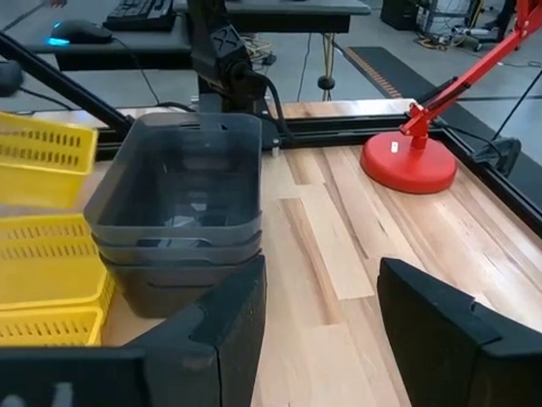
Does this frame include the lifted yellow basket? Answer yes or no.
yes

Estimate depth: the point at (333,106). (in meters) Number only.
0.738

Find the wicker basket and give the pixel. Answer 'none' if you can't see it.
none

